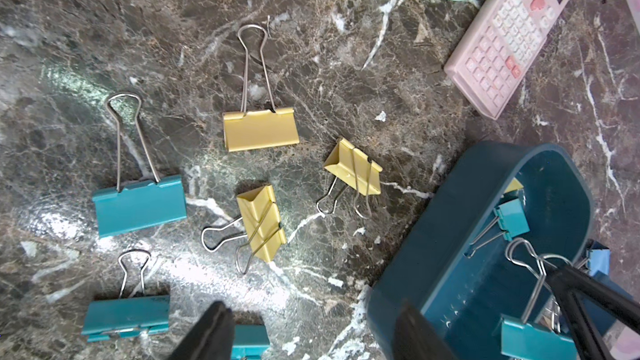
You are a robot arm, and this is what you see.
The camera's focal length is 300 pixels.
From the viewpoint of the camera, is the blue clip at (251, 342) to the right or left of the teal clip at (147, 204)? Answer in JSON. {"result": "right"}
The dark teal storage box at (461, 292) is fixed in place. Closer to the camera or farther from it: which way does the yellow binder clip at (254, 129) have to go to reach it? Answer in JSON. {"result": "farther"}
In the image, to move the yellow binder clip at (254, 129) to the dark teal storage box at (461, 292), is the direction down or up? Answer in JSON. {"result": "down"}
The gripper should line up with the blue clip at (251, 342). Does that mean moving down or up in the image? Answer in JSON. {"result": "down"}
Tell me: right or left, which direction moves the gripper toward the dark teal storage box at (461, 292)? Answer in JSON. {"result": "right"}
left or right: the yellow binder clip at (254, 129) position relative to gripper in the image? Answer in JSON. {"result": "left"}
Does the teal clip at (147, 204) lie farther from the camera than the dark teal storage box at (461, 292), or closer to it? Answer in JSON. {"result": "closer"}
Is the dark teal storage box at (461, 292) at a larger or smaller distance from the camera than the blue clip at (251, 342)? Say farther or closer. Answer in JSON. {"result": "farther"}
